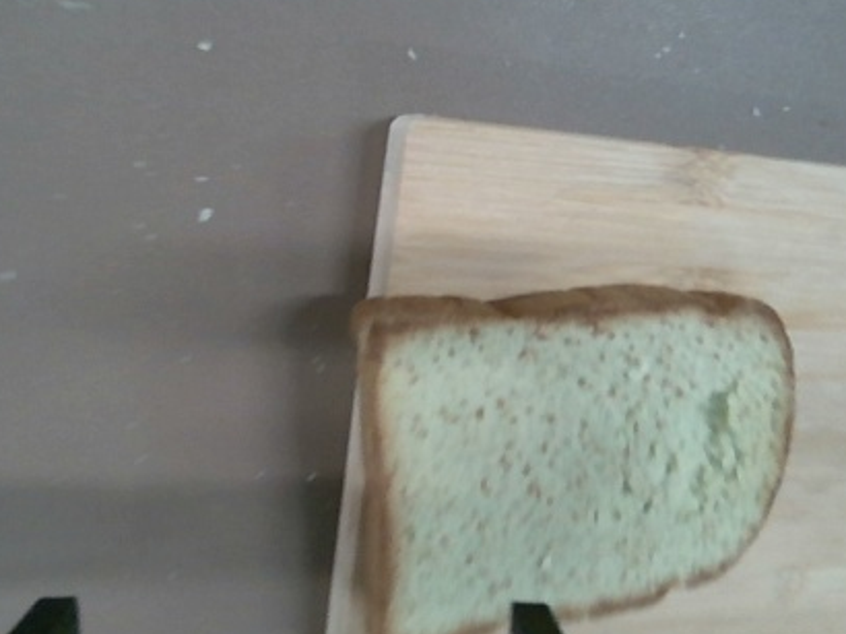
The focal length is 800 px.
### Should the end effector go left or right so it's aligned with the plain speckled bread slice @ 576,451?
Hmm, right.

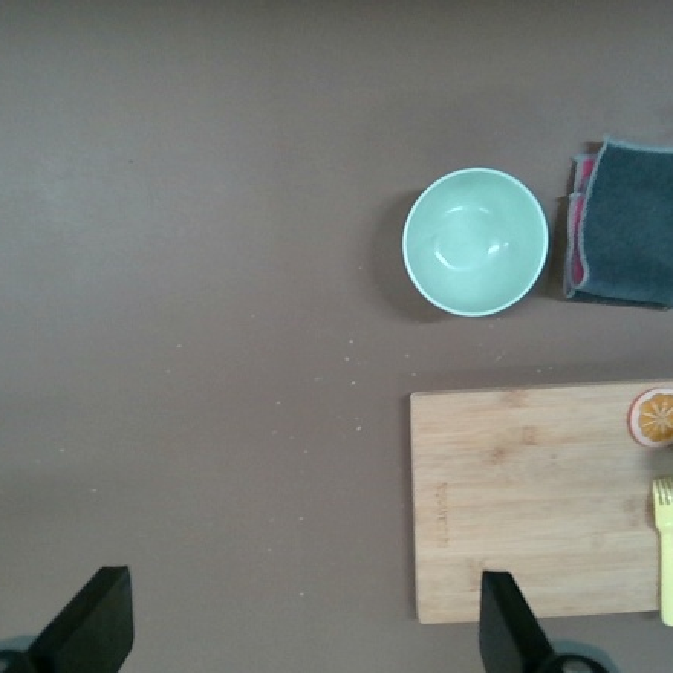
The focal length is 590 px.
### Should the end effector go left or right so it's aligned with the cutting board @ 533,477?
Hmm, right.

